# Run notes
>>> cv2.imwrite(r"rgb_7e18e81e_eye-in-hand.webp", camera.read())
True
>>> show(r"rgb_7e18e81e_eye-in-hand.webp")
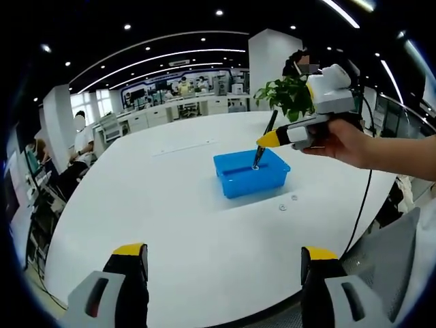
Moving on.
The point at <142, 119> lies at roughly 79.7 inches from the camera.
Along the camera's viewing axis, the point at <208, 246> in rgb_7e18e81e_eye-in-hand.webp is 9.0 inches out.
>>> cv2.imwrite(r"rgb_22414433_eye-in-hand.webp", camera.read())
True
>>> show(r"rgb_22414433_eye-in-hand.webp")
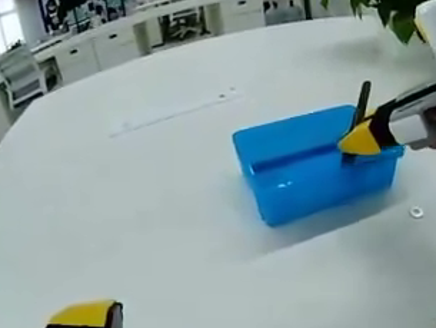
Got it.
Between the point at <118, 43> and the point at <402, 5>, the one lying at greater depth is the point at <118, 43>.
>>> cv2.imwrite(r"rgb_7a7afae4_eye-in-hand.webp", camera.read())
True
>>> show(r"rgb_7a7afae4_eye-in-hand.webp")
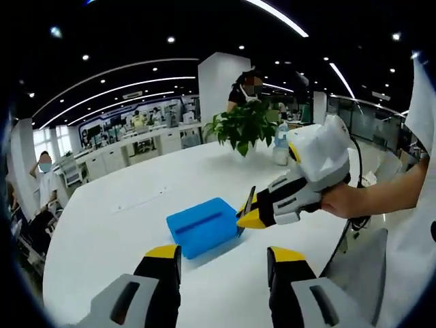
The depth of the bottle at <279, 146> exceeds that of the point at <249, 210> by 19.0 inches.
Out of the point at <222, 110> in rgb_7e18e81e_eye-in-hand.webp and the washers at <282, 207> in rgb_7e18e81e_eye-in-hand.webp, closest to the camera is the washers at <282, 207> in rgb_7e18e81e_eye-in-hand.webp.
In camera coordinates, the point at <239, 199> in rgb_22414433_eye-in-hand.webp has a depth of 13.6 inches.
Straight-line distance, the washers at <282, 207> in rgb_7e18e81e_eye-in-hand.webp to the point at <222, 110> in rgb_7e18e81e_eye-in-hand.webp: 97.4 inches.
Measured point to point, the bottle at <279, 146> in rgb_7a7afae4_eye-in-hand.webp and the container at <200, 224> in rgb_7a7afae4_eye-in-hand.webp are 21.3 inches apart.
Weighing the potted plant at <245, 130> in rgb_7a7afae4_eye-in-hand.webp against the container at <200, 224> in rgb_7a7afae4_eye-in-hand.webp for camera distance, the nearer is the container.
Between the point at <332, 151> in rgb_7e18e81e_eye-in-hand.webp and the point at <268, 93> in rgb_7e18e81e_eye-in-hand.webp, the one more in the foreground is the point at <332, 151> in rgb_7e18e81e_eye-in-hand.webp.
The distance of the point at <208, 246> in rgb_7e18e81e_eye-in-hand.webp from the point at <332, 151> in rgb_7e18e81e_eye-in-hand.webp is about 10.6 inches.
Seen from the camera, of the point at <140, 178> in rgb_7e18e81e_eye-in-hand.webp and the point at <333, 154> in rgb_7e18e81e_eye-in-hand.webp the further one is the point at <140, 178> in rgb_7e18e81e_eye-in-hand.webp.
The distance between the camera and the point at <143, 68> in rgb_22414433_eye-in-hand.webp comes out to 34.9 inches.
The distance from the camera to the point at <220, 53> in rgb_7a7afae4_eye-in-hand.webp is 79.6 inches.
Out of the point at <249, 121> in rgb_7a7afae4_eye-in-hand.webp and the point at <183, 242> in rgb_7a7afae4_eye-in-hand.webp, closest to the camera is the point at <183, 242> in rgb_7a7afae4_eye-in-hand.webp.
